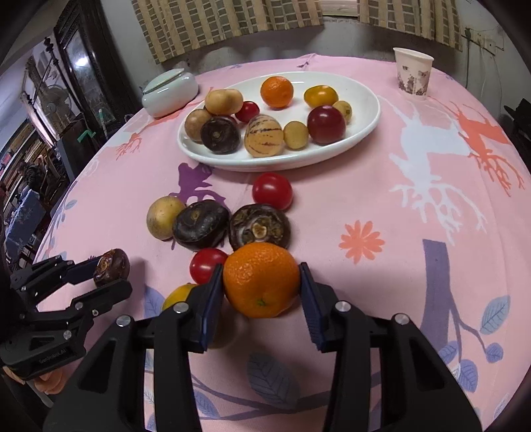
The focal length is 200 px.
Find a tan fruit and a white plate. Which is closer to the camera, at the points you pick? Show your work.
Tan fruit: pixel (264, 135), depth ~ 16.8 cm
White plate: pixel (364, 102), depth ~ 20.4 cm
Depths: 16.8 < 20.4
Closer: tan fruit
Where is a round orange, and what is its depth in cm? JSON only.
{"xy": [261, 273], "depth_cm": 10.2}
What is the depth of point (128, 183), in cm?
25.2
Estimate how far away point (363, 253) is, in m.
0.13
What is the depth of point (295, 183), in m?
0.18
